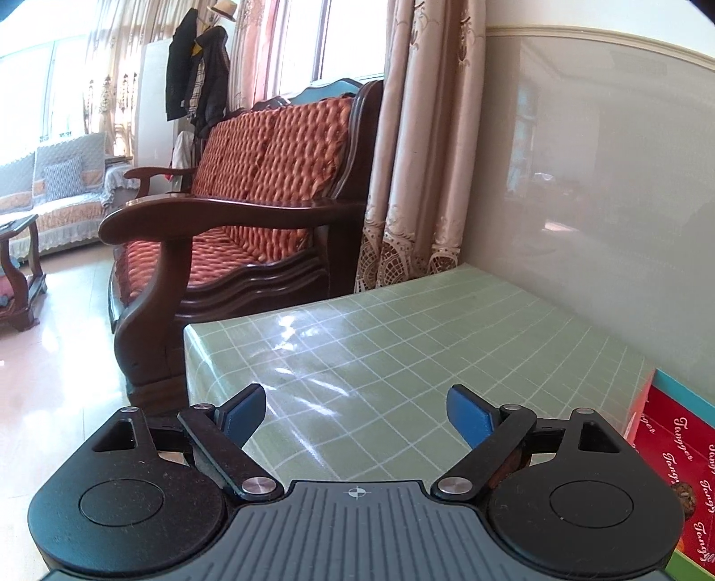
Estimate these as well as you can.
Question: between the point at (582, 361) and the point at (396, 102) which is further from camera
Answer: The point at (396, 102)

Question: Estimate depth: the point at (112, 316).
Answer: About 564 mm

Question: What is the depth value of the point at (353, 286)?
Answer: About 791 mm

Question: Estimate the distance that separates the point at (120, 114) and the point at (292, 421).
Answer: About 3352 mm

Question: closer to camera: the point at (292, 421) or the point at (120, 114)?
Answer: The point at (292, 421)

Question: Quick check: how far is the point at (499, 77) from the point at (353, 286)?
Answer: About 585 mm

